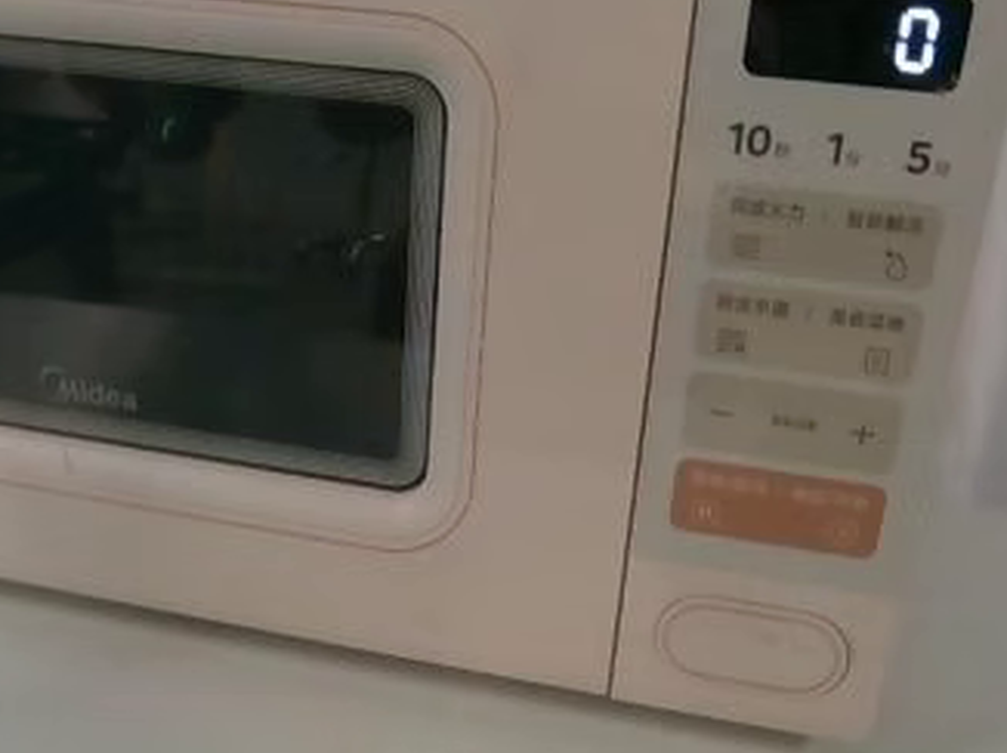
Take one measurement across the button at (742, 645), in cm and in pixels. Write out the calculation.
Physical span: about 5.7 cm
Endpoints: (656, 633), (848, 660)
Span in pixels = sqrt((848 - 656)^2 + (660 - 633)^2) = 194 px
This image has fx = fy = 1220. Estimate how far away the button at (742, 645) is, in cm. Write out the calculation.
Depth = focal length * physical span / span in pixels = 1220 * 5.7 / 194 = 35.8 cm
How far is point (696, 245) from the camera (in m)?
0.323
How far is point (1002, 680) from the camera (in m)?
0.431
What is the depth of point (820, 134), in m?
0.305
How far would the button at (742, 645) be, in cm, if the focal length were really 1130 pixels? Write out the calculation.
Depth = focal length * physical span / span in pixels = 1130 * 5.7 / 194 = 33.2 cm
